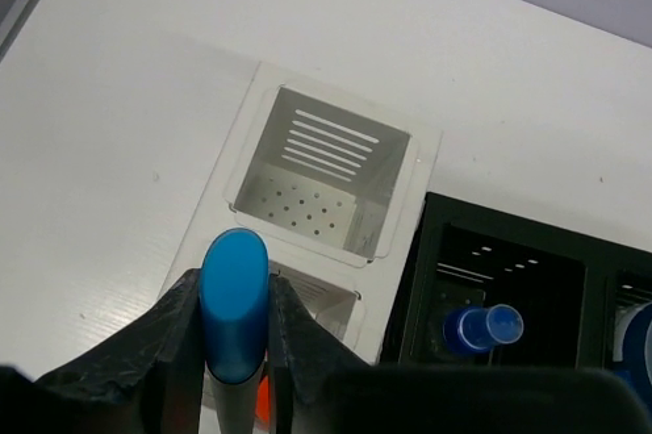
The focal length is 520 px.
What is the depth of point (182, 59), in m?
0.423
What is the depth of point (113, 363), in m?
0.082
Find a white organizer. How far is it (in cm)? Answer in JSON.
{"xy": [324, 171], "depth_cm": 35.3}
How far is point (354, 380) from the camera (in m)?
0.034
